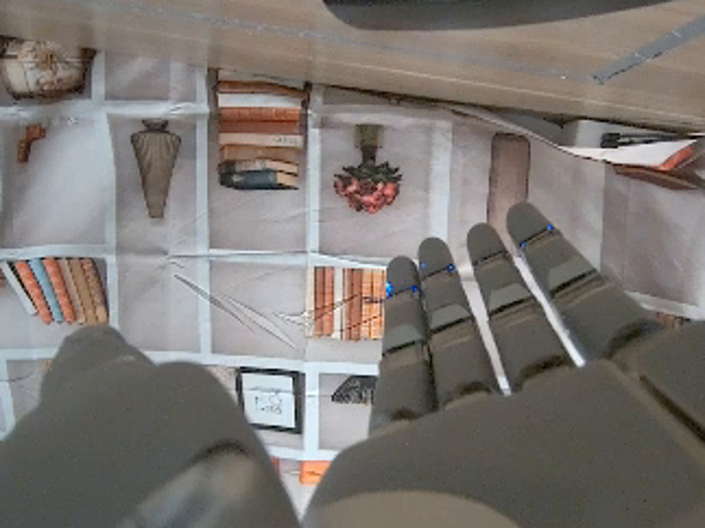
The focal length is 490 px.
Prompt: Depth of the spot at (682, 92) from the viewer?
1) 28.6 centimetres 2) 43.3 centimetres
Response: 2) 43.3 centimetres

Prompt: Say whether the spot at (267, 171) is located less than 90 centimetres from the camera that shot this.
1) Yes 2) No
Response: 1) Yes

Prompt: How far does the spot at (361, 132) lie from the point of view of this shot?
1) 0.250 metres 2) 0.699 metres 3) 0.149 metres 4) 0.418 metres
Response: 2) 0.699 metres

